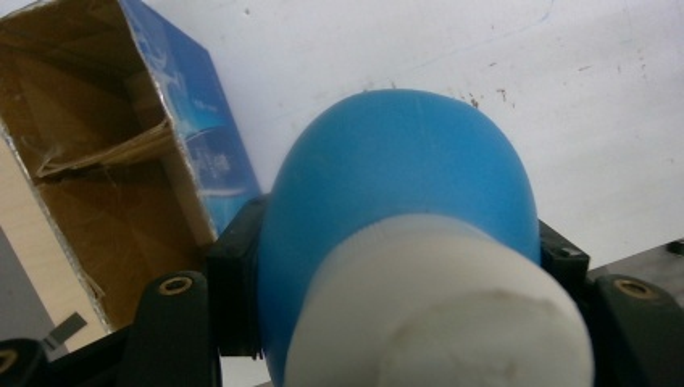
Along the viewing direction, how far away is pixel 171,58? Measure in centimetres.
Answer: Somewhere near 25.6 centimetres.
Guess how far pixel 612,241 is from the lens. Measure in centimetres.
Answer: Close to 42.6 centimetres.
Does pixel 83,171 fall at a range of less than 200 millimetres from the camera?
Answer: no
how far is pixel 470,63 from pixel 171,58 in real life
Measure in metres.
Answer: I get 0.300 metres.
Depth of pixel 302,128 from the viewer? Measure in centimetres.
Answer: About 38.9 centimetres.
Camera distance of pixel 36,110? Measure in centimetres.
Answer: Its depth is about 24.8 centimetres.
